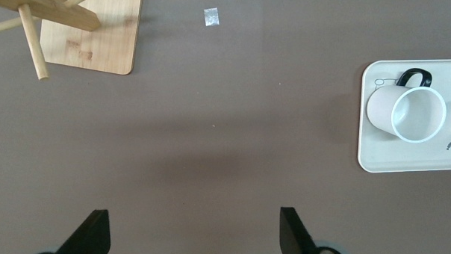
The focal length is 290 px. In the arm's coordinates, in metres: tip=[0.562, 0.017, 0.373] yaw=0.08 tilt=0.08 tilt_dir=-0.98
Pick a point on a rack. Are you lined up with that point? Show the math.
Rack: pixel (89, 21)
Spot straight below the gripper: (200, 106)
Error right in the image ≈ -0.172 m
Error up in the image ≈ 0.150 m
Image right, in the arm's axes = (cos(yaw), sin(yaw)) = (cos(0.08), sin(0.08)) = (0.997, 0.080)
Image up, in the arm's axes = (-sin(yaw), cos(yaw)) = (-0.080, 0.997)
Move = error right × image right + error up × image up = -0.172 × (0.997, 0.080) + 0.150 × (-0.080, 0.997) = (-0.183, 0.136) m
Goal = tip + move = (0.562, 0.017) + (-0.183, 0.136) = (0.379, 0.153) m
Length of the move = √((-0.183)² + 0.136²) = 0.228 m
Lined up (within 0.02 m)? 0.228 ≥ 0.02, so no
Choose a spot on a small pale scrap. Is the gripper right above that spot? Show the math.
Small pale scrap: pixel (210, 17)
Spot straight below the gripper: (200, 106)
Error right in the image ≈ 0.023 m
Error up in the image ≈ 0.160 m
Image right, in the arm's axes = (cos(yaw), sin(yaw)) = (cos(0.08), sin(0.08)) = (0.997, 0.080)
Image up, in the arm's axes = (-sin(yaw), cos(yaw)) = (-0.080, 0.997)
Move = error right × image right + error up × image up = 0.023 × (0.997, 0.080) + 0.160 × (-0.080, 0.997) = (0.010, 0.161) m
Goal = tip + move = (0.562, 0.017) + (0.010, 0.161) = (0.572, 0.178) m
Length of the move = √(0.010² + 0.161²) = 0.161 m
Lined up (within 0.02 m)? 0.161 ≥ 0.02, so no
